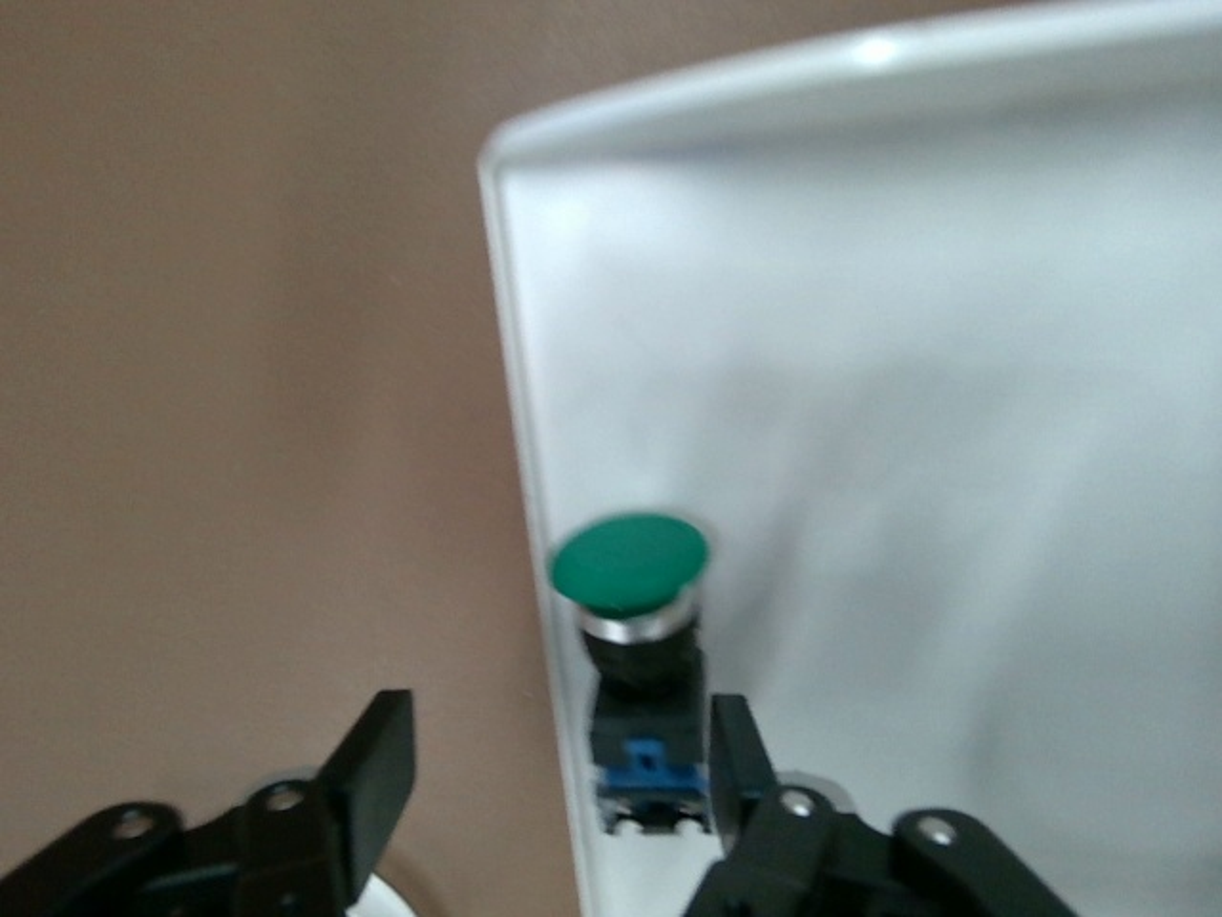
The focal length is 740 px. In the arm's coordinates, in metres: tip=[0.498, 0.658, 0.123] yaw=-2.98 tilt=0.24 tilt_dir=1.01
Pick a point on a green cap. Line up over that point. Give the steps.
Green cap: at (631, 562)
Going straight down, the gripper lands at: (602, 624)
Gap right in the image ≈ 0.007 m
Gap up in the image ≈ 0.013 m
Image right, in the arm's axes = (cos(yaw), sin(yaw)) = (cos(-2.98), sin(-2.98)) = (-0.987, -0.161)
Image up, in the arm's axes = (-sin(yaw), cos(yaw)) = (0.161, -0.987)
Move = gap right · image right + gap up · image up = 0.007 · (-0.987, -0.161) + 0.013 · (0.161, -0.987) = (-0.005, -0.014) m
Goal = tip + move = (0.498, 0.658) + (-0.005, -0.014) = (0.493, 0.644) m
Length of the move = √((-0.005)² + (-0.014)²) = 0.015 m
Already lined up (within 0.02 m)? 0.015 < 0.02, so yes
